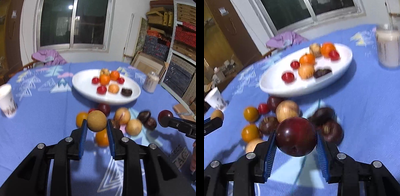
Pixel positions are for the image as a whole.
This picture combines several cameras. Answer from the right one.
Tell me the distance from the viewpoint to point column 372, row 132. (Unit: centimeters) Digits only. 14.8
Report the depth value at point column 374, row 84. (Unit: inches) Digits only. 8.5
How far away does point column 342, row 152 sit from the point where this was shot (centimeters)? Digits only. 14.7
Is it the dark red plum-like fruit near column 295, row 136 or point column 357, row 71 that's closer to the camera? dark red plum-like fruit near column 295, row 136
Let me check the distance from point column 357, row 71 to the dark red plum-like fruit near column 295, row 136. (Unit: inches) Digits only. 9.2
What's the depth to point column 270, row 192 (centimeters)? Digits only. 13.4
